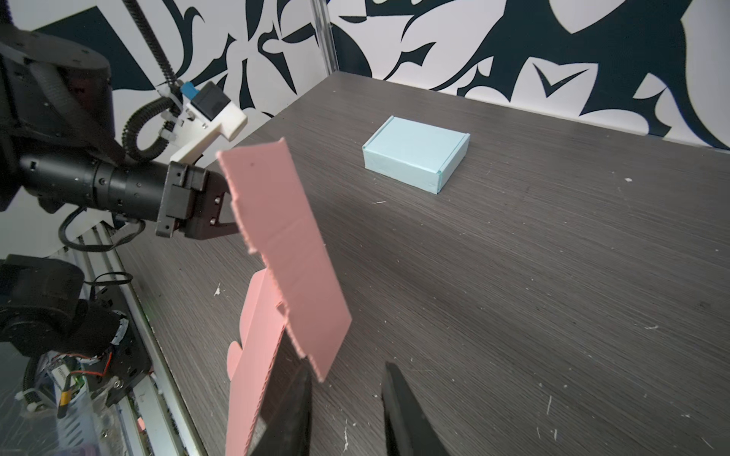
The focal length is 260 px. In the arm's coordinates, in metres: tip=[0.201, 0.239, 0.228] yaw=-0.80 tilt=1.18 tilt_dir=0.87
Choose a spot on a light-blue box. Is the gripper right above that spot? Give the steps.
Light-blue box: pixel (416, 152)
Going straight down, the gripper lands at: (396, 429)
Error right in the picture ≈ 0.081 m
Error up in the picture ≈ 0.345 m
Picture right, in the arm's axes = (cos(yaw), sin(yaw)) = (cos(-0.80), sin(-0.80)) = (0.697, -0.717)
Picture up, in the arm's axes = (-sin(yaw), cos(yaw)) = (0.717, 0.697)
Move = error right × picture right + error up × picture up = 0.081 × (0.697, -0.717) + 0.345 × (0.717, 0.697) = (0.304, 0.182) m
New position = tip + move = (0.201, 0.239) + (0.304, 0.182) = (0.505, 0.421) m
Distance to move = √(0.304² + 0.182²) = 0.354 m
Lined up (within 0.02 m)? 0.354 ≥ 0.02, so no
